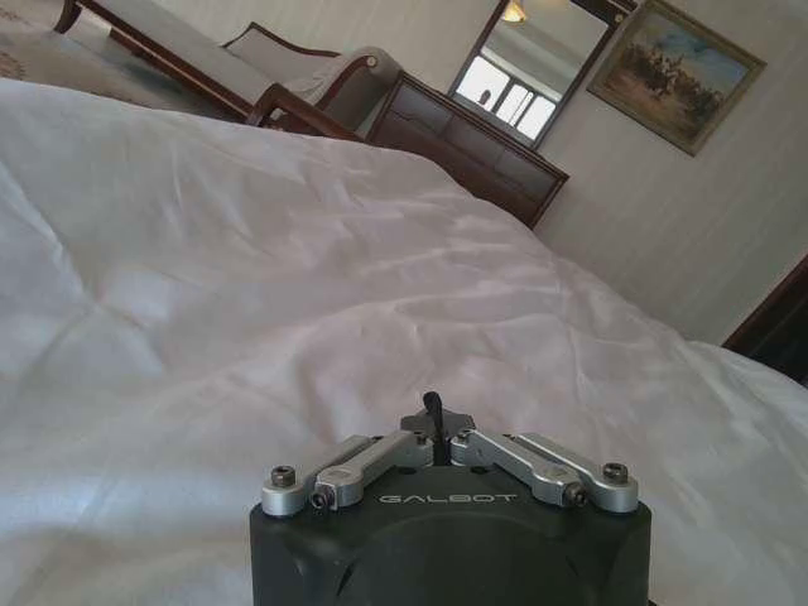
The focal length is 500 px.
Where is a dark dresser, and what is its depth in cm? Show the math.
Pixel: (419, 120)
Opposite edges: (384, 106), (552, 198)
Apparent span = sqrt((552 - 384)^2 + (198 - 106)^2) = 192 px
Actual span ≈ 112.5 cm
Distance = focal length * actual span / apparent span = 500 * 112.5 / 192 = 293.0 cm
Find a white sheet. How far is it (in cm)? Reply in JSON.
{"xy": [231, 299], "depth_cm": 27.7}
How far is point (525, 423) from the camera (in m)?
0.33
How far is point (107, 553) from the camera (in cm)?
13.5
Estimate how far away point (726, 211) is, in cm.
315.0
